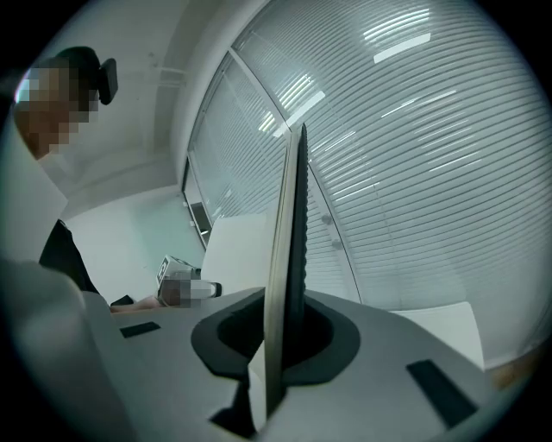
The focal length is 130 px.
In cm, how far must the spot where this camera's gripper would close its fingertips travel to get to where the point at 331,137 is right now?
59.6

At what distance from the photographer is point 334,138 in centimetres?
46.9

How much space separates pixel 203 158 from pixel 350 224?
1.559m

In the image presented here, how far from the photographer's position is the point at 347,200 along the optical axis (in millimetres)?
504

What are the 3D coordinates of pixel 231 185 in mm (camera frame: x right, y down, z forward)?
(-370, -290, 1023)

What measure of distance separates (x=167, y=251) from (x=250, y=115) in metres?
2.530

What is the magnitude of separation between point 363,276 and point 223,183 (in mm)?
1209

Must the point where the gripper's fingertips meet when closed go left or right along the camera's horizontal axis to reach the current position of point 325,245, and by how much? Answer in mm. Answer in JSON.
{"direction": "right", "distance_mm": 246}

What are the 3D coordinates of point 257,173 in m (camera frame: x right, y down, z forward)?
(-0.121, -0.294, 0.794)

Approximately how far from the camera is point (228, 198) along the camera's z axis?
110.1 cm

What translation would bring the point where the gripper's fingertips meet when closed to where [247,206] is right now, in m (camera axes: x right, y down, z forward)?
(-0.201, -0.151, 0.824)

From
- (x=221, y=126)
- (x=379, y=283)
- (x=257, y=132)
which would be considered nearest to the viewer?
(x=379, y=283)

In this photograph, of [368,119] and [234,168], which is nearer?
[368,119]

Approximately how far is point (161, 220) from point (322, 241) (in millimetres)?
2766

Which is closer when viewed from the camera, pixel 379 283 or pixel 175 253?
pixel 379 283

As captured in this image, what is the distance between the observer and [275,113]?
0.581 meters

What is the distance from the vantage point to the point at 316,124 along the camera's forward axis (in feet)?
1.605

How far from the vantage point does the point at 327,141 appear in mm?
489

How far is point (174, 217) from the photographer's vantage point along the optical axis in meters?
2.130

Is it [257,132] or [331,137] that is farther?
[257,132]

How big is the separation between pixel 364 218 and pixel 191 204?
2873 mm

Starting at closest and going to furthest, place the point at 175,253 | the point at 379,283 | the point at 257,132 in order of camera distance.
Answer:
the point at 379,283 → the point at 257,132 → the point at 175,253

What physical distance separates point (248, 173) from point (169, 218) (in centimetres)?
224.0

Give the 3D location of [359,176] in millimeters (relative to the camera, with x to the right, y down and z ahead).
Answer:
(330, -174, 455)

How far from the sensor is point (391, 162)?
369 millimetres

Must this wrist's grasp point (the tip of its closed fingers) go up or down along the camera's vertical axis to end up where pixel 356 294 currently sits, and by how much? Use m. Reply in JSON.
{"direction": "down", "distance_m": 0.318}

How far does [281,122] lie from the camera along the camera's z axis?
57.9cm
